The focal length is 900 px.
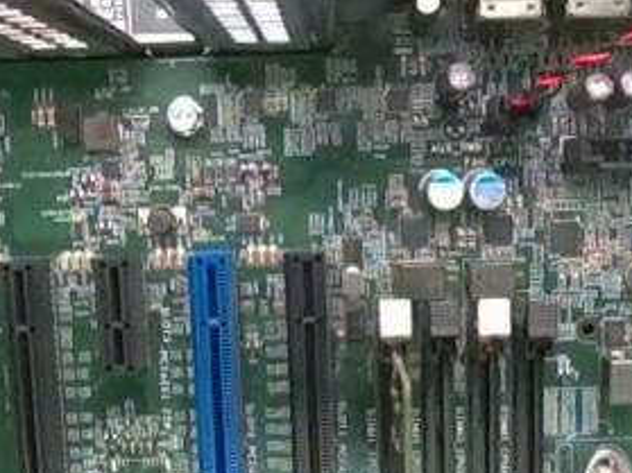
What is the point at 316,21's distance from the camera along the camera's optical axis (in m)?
0.16

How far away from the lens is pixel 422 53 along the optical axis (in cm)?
19.7

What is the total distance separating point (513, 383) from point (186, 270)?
78mm

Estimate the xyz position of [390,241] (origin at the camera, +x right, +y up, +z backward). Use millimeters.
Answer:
(17, -1, -200)

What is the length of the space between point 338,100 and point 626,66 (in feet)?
0.21

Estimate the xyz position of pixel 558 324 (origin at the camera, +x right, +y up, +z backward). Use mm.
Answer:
(55, -20, -200)

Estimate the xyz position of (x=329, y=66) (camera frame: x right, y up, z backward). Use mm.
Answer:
(3, 37, -197)

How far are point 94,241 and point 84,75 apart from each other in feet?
0.12

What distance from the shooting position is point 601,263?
19.9 centimetres

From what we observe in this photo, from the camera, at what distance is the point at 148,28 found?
0.572ft

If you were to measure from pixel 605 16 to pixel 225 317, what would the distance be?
0.10 meters

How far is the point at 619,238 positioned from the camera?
0.651ft

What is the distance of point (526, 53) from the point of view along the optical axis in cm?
19.6

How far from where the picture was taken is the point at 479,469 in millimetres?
201

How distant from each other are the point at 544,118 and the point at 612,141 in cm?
1.7

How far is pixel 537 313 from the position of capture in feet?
0.60

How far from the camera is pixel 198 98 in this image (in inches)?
7.82

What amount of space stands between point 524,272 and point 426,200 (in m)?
0.03
